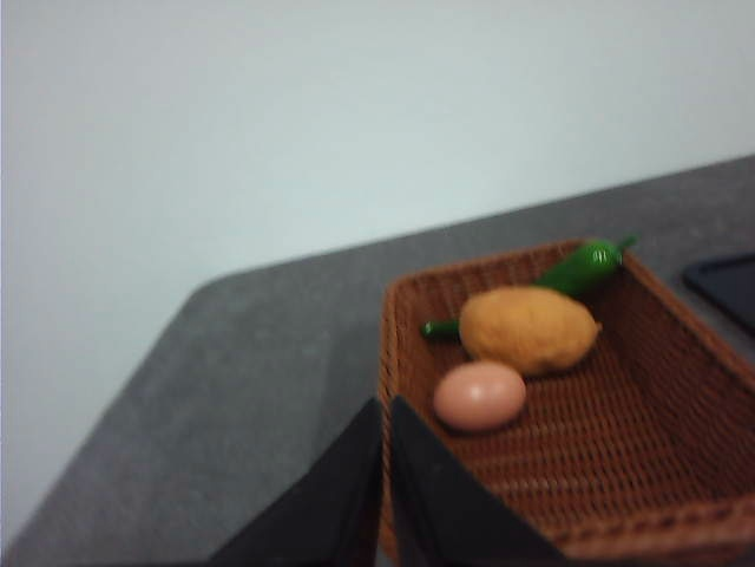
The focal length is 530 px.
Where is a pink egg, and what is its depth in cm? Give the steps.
Position in the image: (480, 396)
Endpoints: (433, 396), (525, 396)
Size in the image = 525 - 433 = 92 px
True size: about 5.8 cm
Distance = focal length * true size / size in the image = 530 * 5.8 / 92 = 33.4 cm
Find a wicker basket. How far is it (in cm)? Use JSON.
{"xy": [661, 378], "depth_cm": 33.3}
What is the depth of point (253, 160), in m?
0.709
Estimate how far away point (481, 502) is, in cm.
7.9
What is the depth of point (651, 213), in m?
0.639
